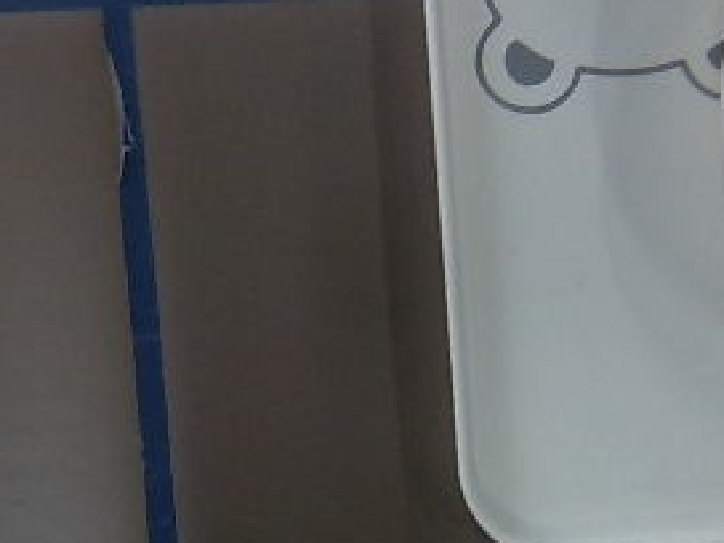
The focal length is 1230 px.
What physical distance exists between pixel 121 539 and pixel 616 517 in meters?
0.173

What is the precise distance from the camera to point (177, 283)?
0.420m

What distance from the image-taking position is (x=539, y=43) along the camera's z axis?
1.442 ft

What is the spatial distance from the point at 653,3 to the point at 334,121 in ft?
0.384

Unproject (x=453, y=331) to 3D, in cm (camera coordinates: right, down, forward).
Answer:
(3.1, 2.1, 42.6)

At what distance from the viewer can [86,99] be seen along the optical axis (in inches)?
16.46

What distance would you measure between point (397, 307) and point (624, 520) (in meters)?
0.109

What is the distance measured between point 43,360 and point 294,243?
9.5 centimetres

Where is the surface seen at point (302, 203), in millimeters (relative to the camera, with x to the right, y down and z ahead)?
(-21, -23, 427)

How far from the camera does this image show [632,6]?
0.444 metres

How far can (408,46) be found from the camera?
17.08 inches

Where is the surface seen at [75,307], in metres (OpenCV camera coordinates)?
(-0.098, 0.012, 0.415)

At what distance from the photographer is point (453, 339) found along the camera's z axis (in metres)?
0.426

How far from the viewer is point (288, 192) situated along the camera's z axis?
427 millimetres

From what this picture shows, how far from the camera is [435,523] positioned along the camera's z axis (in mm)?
430

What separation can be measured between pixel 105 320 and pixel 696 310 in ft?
0.675

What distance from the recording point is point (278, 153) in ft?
1.399

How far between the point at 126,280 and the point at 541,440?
155 mm
